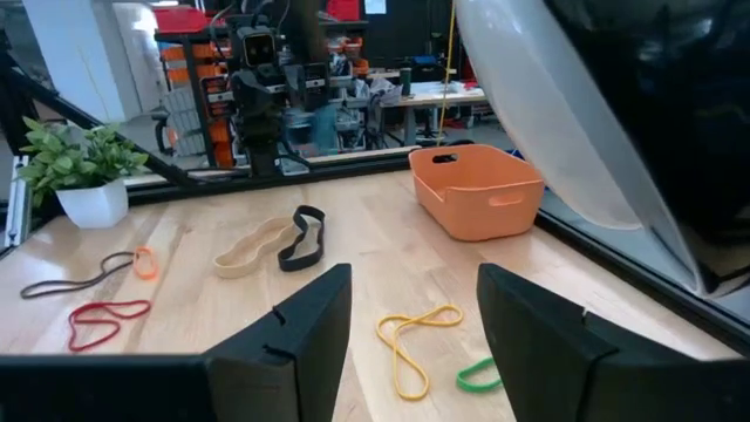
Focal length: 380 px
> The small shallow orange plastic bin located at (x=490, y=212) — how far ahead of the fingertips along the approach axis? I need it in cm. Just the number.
33.9
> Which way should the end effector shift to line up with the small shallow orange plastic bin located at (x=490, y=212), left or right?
right
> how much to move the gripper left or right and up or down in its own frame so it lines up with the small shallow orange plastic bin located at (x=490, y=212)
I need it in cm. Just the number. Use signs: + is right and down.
12.7, 10.6
